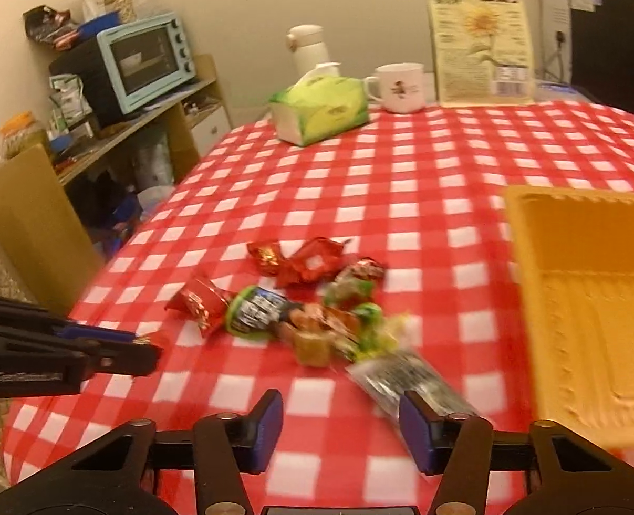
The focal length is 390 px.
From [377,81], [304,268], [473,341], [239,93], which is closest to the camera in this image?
[473,341]

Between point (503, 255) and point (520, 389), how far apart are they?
13.5 centimetres

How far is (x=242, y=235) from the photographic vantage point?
1.403 ft

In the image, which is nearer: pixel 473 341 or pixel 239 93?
pixel 473 341

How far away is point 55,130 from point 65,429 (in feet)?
3.787

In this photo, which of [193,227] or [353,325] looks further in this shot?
[193,227]

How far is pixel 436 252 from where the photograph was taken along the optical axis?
0.336m

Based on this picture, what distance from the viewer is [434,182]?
0.436m

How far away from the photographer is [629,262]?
0.835 feet

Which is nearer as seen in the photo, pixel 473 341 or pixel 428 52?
pixel 473 341

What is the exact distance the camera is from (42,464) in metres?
0.230

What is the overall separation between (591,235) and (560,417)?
19.8cm

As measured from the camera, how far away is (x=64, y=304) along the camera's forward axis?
95.0 centimetres

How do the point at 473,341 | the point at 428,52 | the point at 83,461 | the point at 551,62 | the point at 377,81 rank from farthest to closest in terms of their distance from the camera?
the point at 428,52 > the point at 551,62 > the point at 377,81 > the point at 473,341 > the point at 83,461

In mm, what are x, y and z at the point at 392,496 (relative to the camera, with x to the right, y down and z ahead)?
(39, 126, 178)

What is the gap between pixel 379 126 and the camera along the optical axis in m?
0.624

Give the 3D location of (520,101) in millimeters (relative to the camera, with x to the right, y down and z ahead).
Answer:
(376, -308, 634)

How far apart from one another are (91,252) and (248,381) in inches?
30.69

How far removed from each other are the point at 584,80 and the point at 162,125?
1335 mm

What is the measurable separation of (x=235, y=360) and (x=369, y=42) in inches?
51.49

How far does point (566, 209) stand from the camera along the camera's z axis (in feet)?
0.859

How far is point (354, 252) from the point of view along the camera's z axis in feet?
1.186

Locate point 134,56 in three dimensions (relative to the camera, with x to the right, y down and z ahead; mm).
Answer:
(-624, -702, 1115)
